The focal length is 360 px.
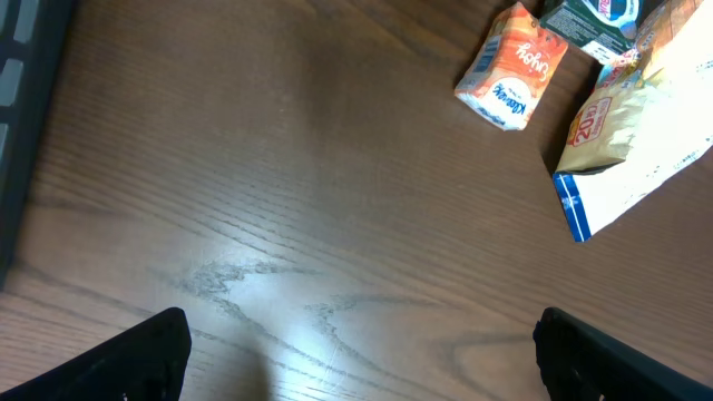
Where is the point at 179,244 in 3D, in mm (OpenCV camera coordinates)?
(-131, 32, 265)

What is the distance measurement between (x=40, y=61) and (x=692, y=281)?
1.789 feet

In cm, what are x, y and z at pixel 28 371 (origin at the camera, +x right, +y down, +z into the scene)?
(-24.2, 12.4, 26.3)

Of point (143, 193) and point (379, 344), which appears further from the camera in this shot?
point (379, 344)

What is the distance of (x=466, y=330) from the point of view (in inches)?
12.25

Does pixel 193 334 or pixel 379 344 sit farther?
pixel 379 344

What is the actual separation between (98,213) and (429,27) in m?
0.27

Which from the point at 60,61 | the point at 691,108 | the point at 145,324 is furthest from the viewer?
the point at 691,108

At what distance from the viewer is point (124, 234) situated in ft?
0.85

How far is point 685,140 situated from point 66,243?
452mm

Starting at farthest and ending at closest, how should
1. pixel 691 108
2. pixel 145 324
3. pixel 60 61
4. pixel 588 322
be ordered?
pixel 588 322, pixel 691 108, pixel 60 61, pixel 145 324

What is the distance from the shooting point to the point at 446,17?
26.9 cm

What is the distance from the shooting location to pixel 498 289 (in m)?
0.31

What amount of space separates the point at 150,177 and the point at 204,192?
1.48 inches

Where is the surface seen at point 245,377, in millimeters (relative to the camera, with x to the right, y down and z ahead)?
(-90, 140, 288)

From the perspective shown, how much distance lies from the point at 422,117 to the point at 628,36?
5.78 inches

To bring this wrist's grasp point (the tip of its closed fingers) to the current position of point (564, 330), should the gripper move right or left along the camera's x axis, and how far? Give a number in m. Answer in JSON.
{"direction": "right", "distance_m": 0.049}

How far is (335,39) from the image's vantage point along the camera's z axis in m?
0.26

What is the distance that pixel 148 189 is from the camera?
0.26m

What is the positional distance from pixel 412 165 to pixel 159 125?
185 millimetres

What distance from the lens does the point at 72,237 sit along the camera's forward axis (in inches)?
9.97

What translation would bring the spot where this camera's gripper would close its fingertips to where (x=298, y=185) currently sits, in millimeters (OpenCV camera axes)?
(-44, -46, 176)

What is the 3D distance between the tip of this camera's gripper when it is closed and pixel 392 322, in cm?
21.7

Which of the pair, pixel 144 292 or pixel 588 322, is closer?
pixel 144 292

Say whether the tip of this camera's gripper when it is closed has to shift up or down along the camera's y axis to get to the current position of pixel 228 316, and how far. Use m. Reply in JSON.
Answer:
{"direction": "down", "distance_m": 0.055}

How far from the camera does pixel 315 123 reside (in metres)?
0.27

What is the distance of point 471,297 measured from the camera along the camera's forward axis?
307 millimetres
